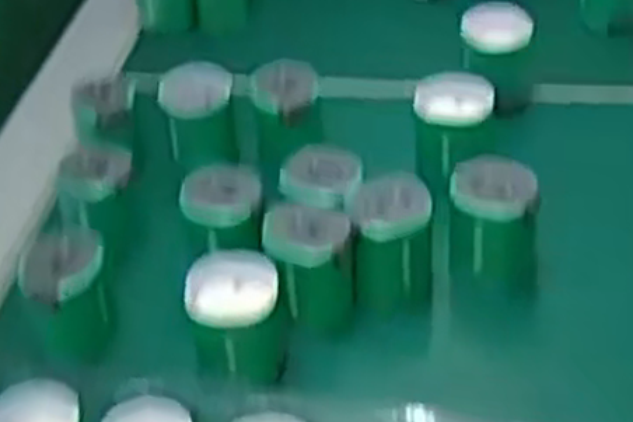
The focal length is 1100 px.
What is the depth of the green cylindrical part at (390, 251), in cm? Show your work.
Opposite edges: (385, 174), (399, 311)
Real size ≈ 4.9 cm
Size in pixels = √((399 - 385)² + (311 - 174)²) = 138 px
Distance from the camera = focal length · real size / size in pixels = 1100 · 4.9 / 138 = 39.1 cm
